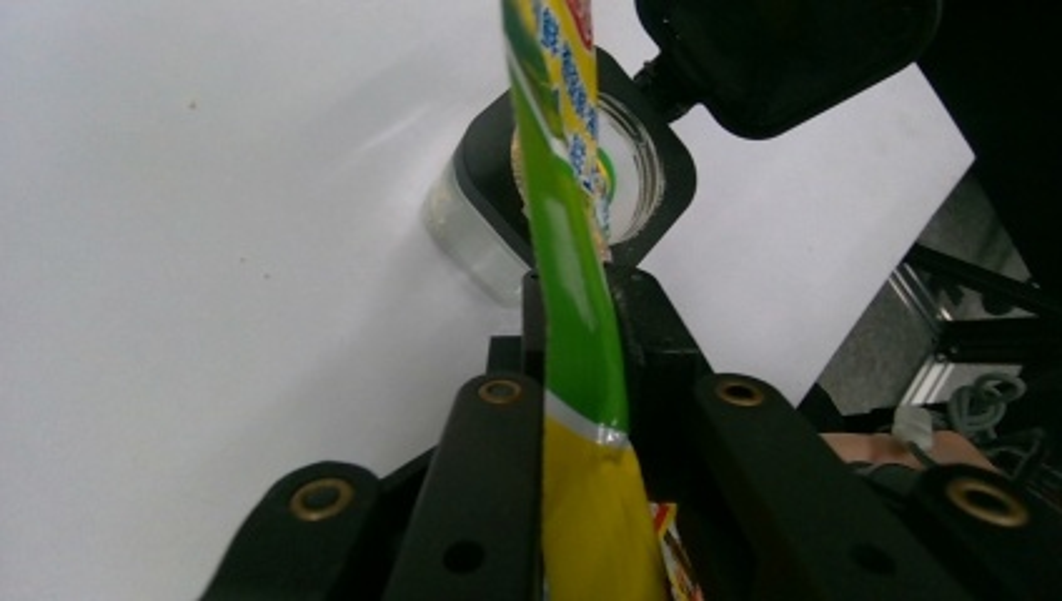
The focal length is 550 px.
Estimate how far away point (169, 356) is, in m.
0.209
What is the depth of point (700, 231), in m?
0.300
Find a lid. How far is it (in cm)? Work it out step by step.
Pixel: (767, 58)
Endpoints: (647, 68), (900, 68)
Apparent size = 900 - 647 = 253 px
True size ≈ 7.9 cm
Distance = focal length * true size / apparent size = 550 * 7.9 / 253 = 17.2 cm
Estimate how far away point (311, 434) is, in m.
0.224
